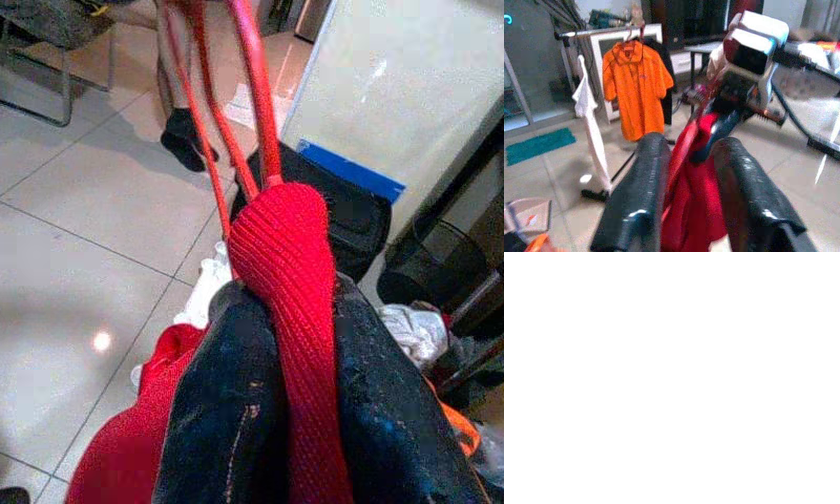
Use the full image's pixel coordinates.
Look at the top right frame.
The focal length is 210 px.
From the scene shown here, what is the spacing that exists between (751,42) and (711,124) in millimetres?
80

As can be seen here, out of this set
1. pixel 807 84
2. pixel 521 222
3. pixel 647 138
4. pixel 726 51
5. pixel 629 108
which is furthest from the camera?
pixel 629 108

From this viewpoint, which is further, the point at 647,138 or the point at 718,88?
the point at 718,88

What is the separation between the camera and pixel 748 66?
0.635 feet

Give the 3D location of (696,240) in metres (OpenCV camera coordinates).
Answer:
(0.017, 0.084, 0.156)

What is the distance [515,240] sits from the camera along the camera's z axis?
2.998ft

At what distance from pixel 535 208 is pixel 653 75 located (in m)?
0.968

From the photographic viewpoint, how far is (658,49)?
1.230m

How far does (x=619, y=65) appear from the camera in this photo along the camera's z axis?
1241mm

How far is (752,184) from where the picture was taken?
0.213 ft

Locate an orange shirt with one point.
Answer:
[637,89]

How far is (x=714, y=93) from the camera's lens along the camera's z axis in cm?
21.1

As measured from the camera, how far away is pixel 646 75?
1.264 metres

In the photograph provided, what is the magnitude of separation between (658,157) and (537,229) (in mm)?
1248

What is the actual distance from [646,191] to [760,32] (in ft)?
0.589

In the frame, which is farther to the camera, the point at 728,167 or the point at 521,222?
the point at 521,222

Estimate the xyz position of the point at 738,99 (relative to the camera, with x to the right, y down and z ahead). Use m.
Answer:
(0.063, -0.026, 0.205)

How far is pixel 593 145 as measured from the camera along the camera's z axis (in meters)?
1.004
